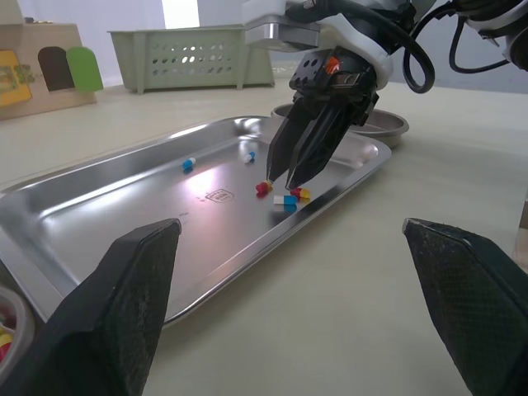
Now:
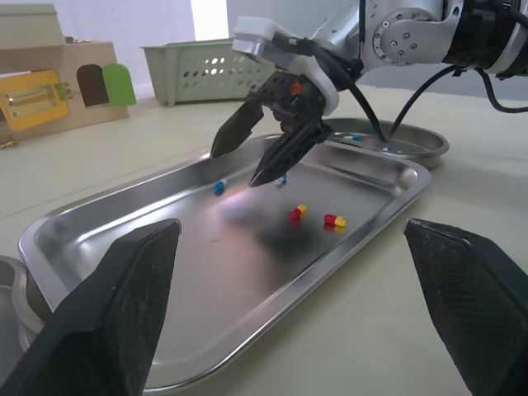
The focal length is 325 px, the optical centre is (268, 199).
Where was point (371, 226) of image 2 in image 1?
[332, 194]
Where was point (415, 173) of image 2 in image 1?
[375, 149]
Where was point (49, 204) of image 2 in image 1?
[10, 183]
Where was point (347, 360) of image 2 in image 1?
[306, 311]
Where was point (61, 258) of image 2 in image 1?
[23, 233]
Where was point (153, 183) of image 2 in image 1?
[119, 161]
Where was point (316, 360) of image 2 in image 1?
[277, 312]
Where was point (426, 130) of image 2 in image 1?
[388, 113]
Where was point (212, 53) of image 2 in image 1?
[182, 39]
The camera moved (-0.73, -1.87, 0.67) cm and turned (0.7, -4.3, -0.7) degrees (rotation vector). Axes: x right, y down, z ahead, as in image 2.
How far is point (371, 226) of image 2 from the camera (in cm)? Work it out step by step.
In image 1: (332, 194)
Lens distortion: small
Without the rotation = (332, 194) rotated by (-0.7, 4.3, 0.7) degrees = (358, 199)
Shift in y = 199 - 226 = -27 px
Pixels from centre = 199 - 199 = 0 px
Depth = (focal length * move down - pixels from centre * move ahead) / shift = (325 * (-1.87) - 0 * 0.67) / (-27) = (-607.75 - 0) / (-27) = -607.75 / (-27) = 22.5 cm
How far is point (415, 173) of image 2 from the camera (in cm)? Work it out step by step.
In image 1: (375, 149)
Lens distortion: small
Without the rotation = (375, 149) rotated by (-0.7, 4.3, 0.7) degrees = (403, 153)
Shift in y = 153 - 173 = -20 px
Pixels from centre = 153 - 199 = -46 px
Depth = (focal length * move down - pixels from centre * move ahead) / shift = (325 * (-1.87) - (-46) * 0.67) / (-20) = (-607.75 - (-30.82)) / (-20) = -576.93 / (-20) = 28.8 cm
